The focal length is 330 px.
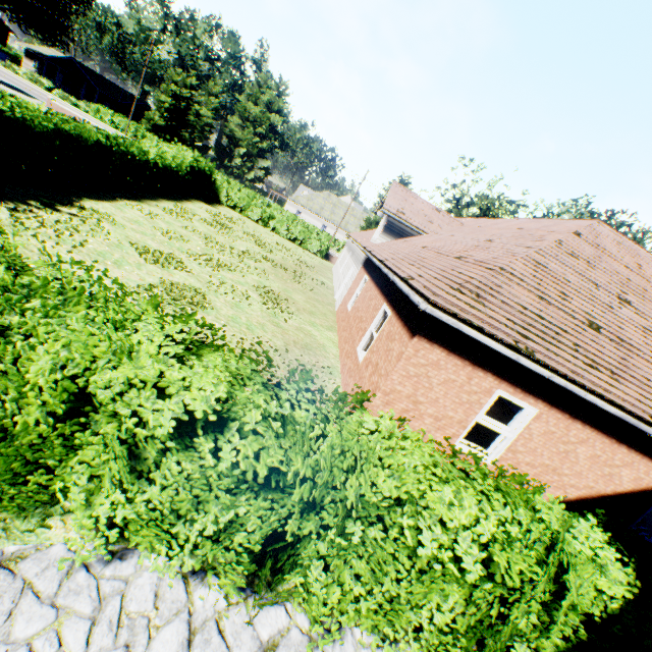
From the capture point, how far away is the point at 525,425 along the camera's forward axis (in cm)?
686

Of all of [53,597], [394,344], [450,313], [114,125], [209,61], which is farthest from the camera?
[209,61]

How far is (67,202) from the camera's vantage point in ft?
37.1

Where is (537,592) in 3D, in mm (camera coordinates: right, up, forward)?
(2162, -2724, 3334)

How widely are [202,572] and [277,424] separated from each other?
6.96ft

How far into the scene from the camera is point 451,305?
593 centimetres

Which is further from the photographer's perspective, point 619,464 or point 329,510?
point 619,464

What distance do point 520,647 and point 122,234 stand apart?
44.7 feet

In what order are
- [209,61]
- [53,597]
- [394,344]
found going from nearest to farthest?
[53,597], [394,344], [209,61]

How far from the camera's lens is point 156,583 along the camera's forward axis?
3.22m

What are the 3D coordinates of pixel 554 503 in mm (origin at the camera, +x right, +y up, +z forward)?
(2919, -2269, 4160)

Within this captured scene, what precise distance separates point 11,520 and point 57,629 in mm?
1117

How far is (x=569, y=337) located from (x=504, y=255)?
2475 millimetres

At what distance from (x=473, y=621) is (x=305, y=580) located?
1.80 m

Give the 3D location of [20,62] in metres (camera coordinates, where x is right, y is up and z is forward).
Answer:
(-57.09, 49.28, 61.00)

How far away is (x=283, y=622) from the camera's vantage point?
347 cm

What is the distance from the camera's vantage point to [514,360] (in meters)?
5.96

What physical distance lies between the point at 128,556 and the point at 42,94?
2208 inches

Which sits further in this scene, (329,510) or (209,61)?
(209,61)

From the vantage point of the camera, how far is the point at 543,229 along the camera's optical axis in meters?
10.7

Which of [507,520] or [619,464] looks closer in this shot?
[507,520]

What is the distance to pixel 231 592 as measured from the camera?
3197mm

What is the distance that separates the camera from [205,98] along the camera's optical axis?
214 ft
